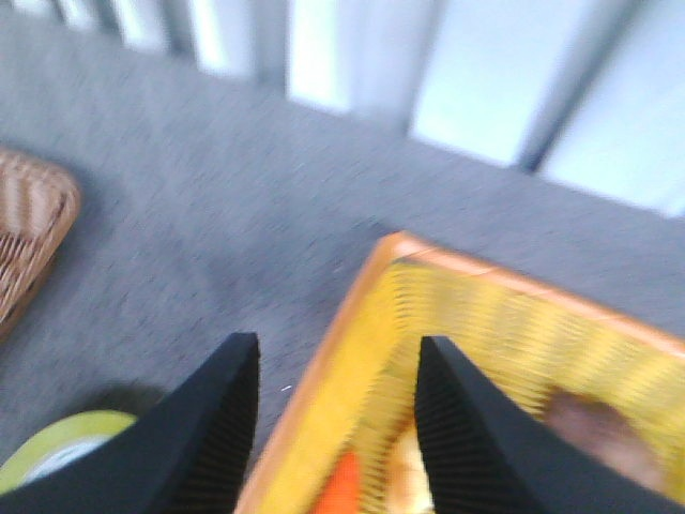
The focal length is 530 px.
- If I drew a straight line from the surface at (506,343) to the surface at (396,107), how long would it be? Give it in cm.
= 26.5
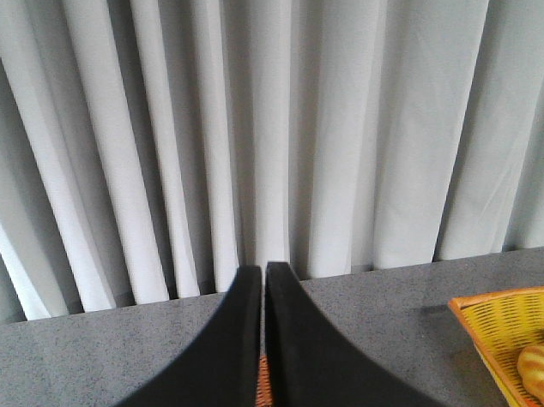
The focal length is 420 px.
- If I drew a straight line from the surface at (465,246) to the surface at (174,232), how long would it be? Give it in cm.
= 57.4
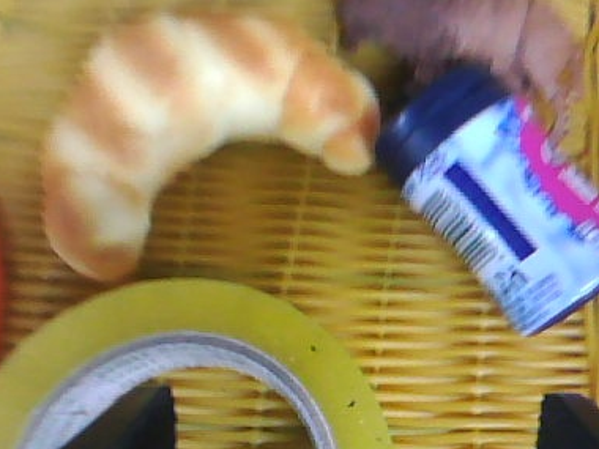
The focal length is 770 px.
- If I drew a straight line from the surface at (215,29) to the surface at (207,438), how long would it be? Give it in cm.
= 12.9
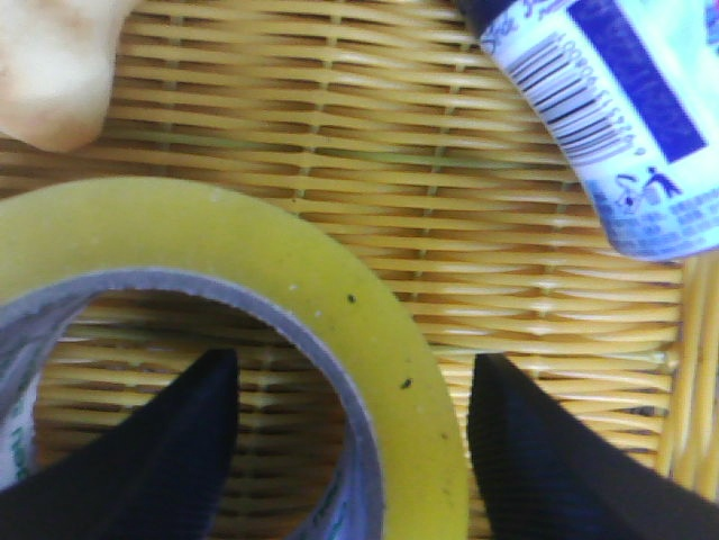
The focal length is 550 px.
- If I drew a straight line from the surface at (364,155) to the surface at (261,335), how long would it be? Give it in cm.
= 5.4
